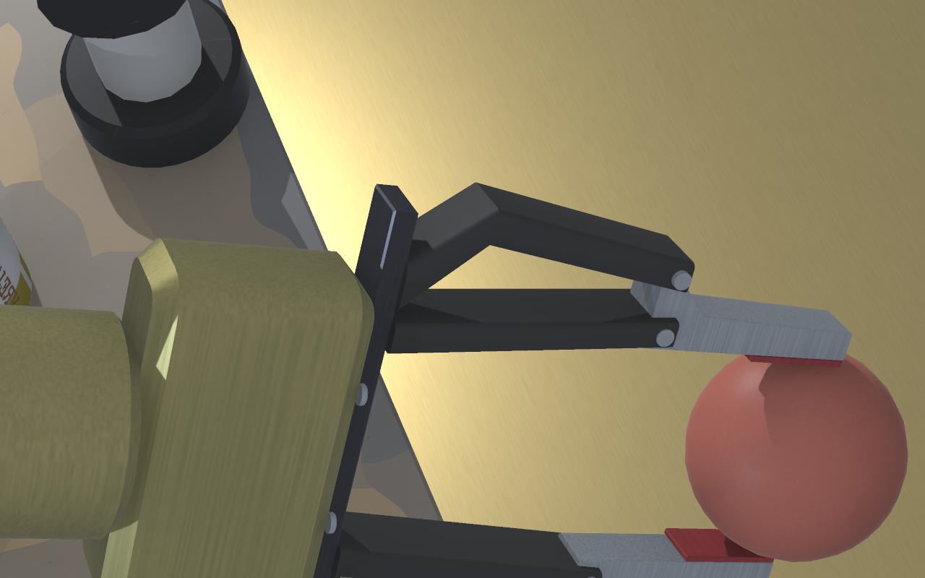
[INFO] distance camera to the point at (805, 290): 1.81 meters
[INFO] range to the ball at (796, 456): 0.48 meters
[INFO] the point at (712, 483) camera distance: 0.50 meters
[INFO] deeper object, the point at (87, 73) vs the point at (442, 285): the point at (442, 285)
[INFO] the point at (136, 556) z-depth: 0.44 meters
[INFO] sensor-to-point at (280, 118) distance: 1.94 meters
